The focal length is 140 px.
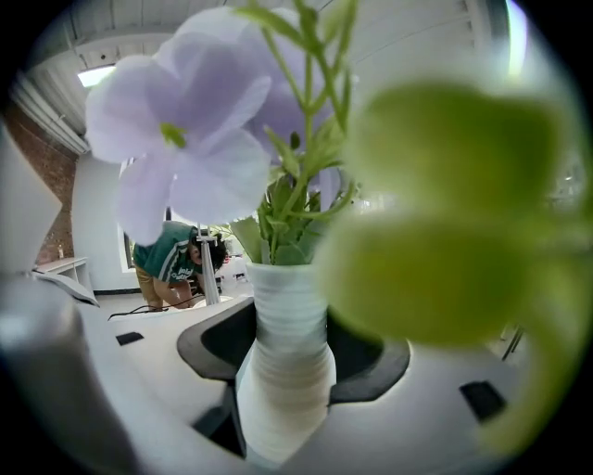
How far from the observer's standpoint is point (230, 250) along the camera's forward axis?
281.8cm

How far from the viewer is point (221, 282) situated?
214.5cm

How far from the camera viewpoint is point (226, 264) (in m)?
2.231

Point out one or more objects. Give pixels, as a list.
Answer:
- white ribbed pot [283, 363]
